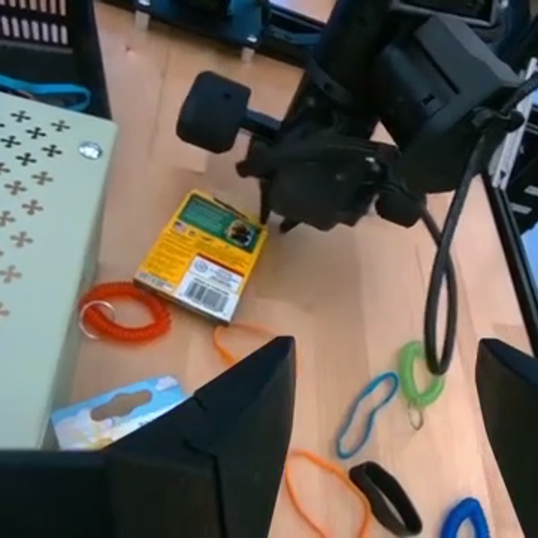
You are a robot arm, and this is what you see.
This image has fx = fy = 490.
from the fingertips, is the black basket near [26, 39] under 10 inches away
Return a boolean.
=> false
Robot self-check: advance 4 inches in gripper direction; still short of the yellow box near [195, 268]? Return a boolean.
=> true
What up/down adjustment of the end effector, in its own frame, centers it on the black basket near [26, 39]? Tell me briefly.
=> Go 4.0 inches up.
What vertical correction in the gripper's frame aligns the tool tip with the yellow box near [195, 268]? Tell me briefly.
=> Move the gripper 2.3 inches down.
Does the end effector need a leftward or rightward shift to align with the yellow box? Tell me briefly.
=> The yellow box lies to the gripper's left.
